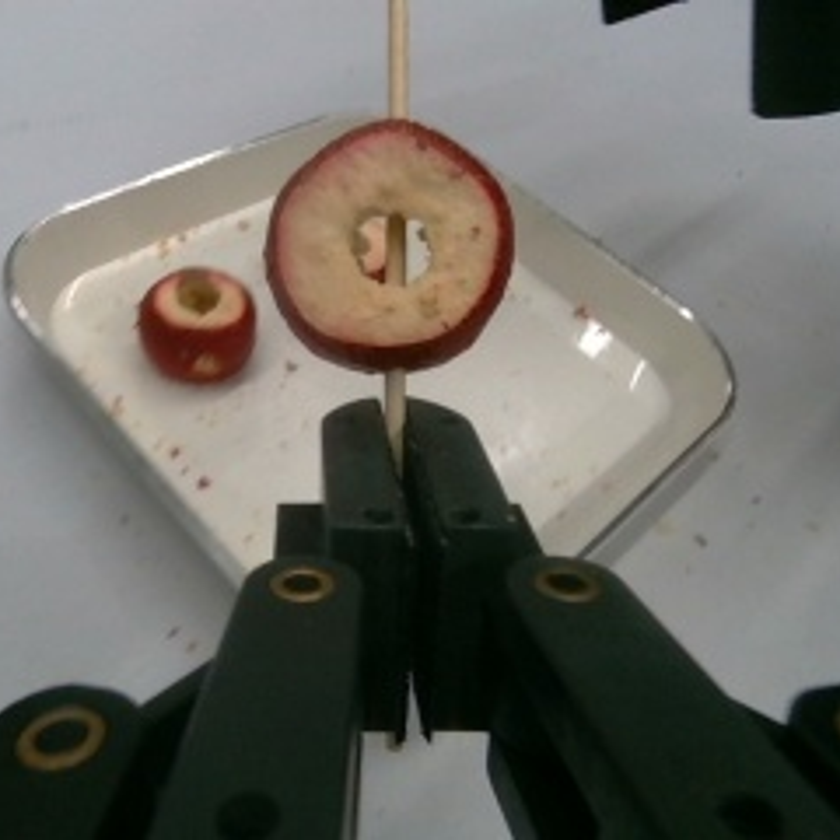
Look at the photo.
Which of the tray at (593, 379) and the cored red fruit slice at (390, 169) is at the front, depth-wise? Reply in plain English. That's the cored red fruit slice.
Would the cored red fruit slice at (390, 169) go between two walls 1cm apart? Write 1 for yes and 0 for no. 0
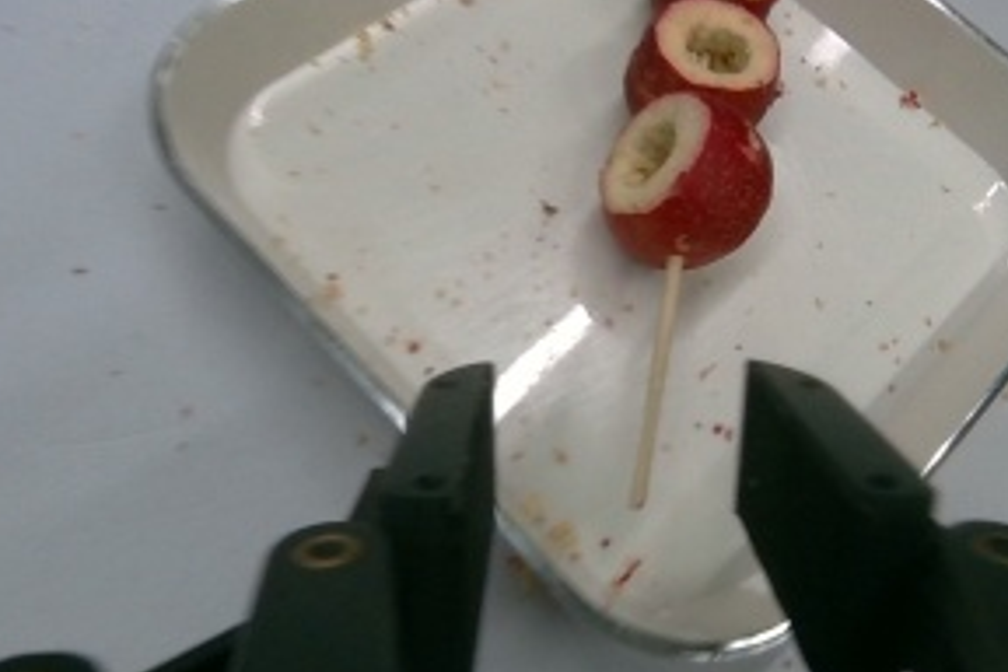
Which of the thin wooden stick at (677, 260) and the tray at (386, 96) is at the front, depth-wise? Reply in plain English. That's the thin wooden stick.
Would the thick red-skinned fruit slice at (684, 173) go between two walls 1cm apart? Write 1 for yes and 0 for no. 0
